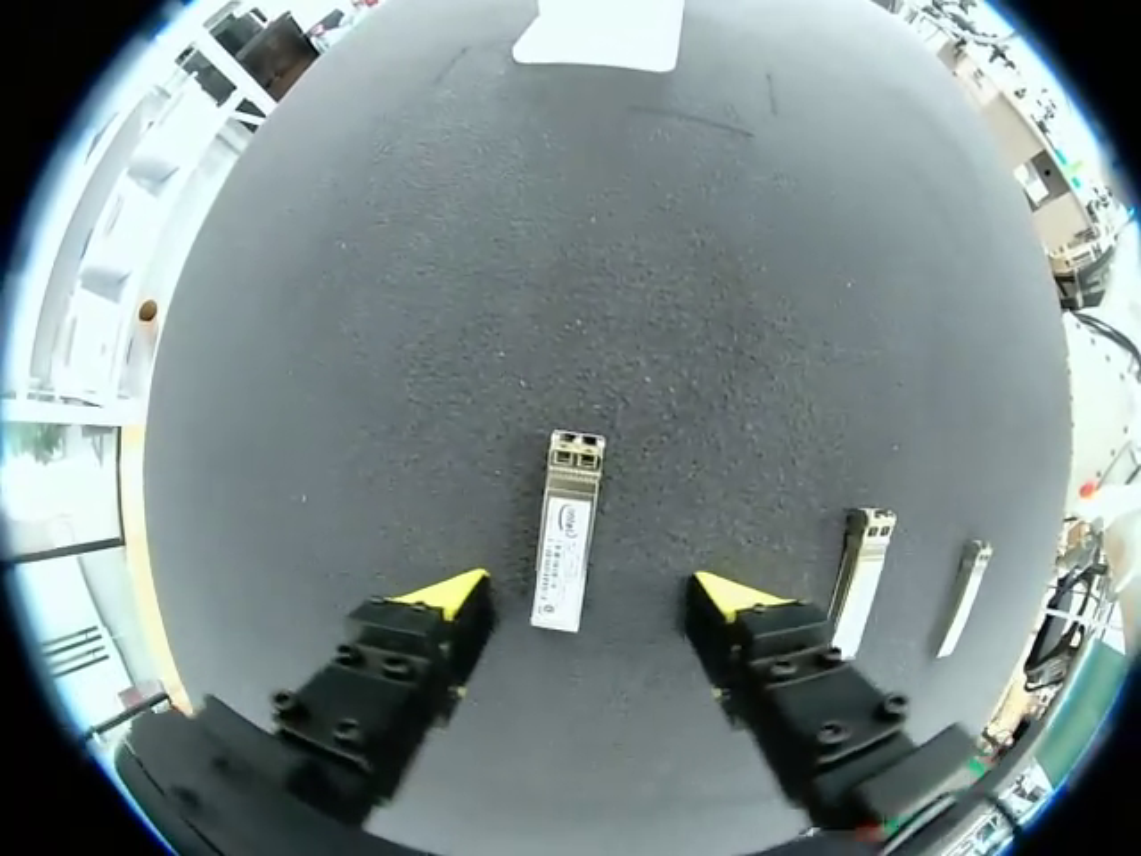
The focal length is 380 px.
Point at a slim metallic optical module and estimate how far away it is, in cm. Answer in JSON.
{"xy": [576, 453], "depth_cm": 10.0}
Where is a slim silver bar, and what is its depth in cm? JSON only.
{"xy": [869, 530], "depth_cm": 9.5}
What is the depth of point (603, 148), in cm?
10.9
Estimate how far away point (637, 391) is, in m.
0.106
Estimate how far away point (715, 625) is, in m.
0.080
